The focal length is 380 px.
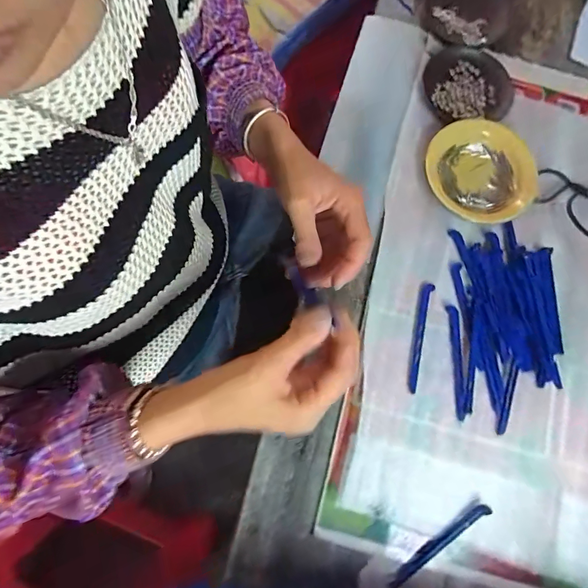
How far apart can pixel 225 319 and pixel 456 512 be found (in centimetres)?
33.1

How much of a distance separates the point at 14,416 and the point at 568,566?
511 millimetres

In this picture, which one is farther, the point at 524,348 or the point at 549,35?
the point at 549,35

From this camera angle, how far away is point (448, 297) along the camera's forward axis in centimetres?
43.7

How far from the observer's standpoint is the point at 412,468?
15.57 inches

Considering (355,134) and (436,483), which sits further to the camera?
(355,134)

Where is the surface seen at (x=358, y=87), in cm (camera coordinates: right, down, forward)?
(8.3, -26.7, 49.5)

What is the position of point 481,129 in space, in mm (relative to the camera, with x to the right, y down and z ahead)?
(224, -196, 456)

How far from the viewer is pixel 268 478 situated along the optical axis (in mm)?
378

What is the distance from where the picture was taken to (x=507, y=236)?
45.4 centimetres

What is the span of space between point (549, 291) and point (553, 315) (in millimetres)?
27

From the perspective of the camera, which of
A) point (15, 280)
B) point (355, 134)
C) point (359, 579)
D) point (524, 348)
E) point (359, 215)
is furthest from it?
point (355, 134)

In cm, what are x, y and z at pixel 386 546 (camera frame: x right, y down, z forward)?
(9.1, 24.7, 37.4)

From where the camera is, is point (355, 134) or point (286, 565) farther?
point (355, 134)

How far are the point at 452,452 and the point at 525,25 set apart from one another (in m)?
0.57

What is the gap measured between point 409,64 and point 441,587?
23.42 inches

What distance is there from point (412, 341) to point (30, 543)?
64.1 cm

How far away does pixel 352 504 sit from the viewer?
37.9cm

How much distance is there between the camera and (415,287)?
0.43 m

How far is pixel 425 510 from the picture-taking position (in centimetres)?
38.2

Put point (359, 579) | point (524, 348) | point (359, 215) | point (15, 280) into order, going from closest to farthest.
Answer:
1. point (15, 280)
2. point (359, 215)
3. point (359, 579)
4. point (524, 348)

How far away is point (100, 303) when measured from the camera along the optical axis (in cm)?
26.3

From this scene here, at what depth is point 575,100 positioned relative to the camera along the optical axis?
1.674ft
